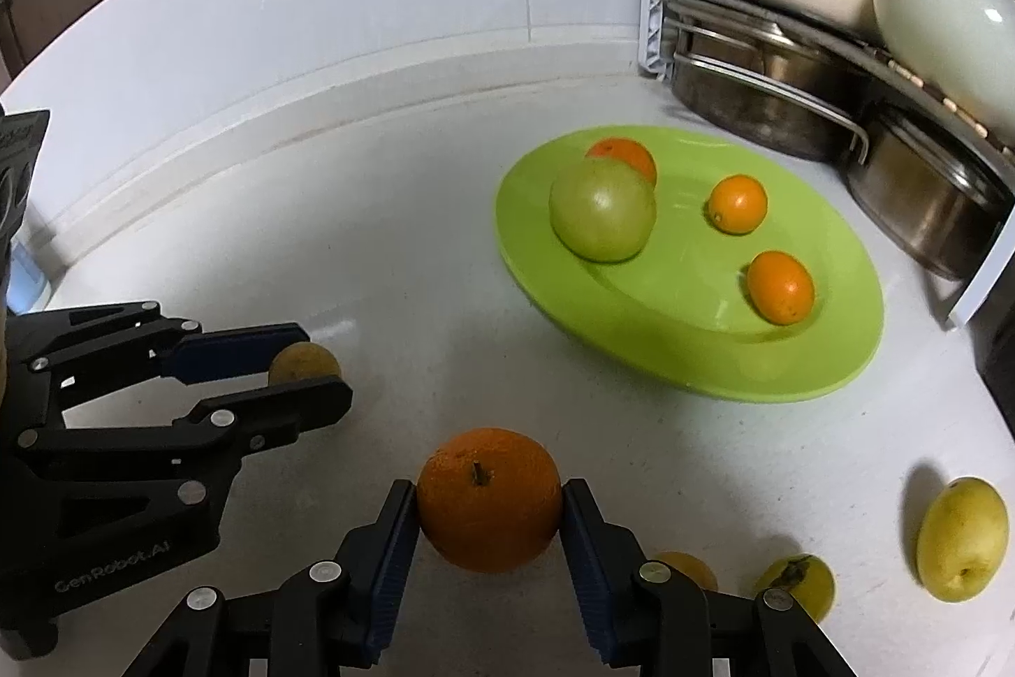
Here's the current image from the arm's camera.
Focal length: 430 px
Q1. I need the orange seen at (488, 491) at the plate seen at (670, 311). Do I move it left or right in the picture?
A1. right

Q2. To land on the orange seen at (488, 491), should the plate seen at (670, 311) move up or down on screen?
A2. down

Q3. Is the orange seen at (488, 491) wider than 2 cm across? (yes/no)
A3. yes

Q4. would the plate seen at (670, 311) travel farther from the camera or closer to it on its way to the orange seen at (488, 491)?
A4. closer

